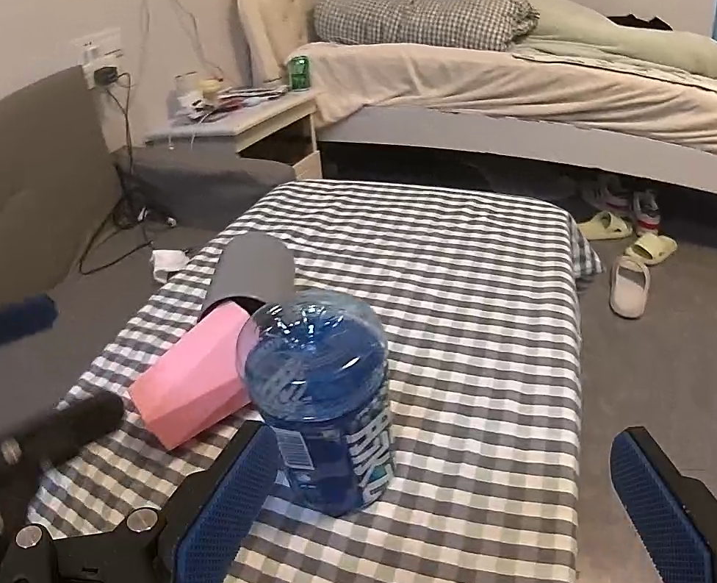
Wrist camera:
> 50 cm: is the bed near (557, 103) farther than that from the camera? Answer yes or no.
yes
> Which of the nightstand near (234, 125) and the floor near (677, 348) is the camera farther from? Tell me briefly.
the nightstand
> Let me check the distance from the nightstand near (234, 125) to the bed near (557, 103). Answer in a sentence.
They're about 97.9 cm apart.
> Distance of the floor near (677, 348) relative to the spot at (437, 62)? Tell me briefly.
Just about 115.6 cm.
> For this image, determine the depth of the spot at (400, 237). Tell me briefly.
Maybe 48.2 cm.
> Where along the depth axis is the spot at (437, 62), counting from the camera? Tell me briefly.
Roughly 136.2 cm from the viewpoint.
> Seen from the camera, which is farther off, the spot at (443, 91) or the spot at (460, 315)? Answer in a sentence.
The spot at (443, 91) sits farther back.
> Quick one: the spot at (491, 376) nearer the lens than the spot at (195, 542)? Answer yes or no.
no
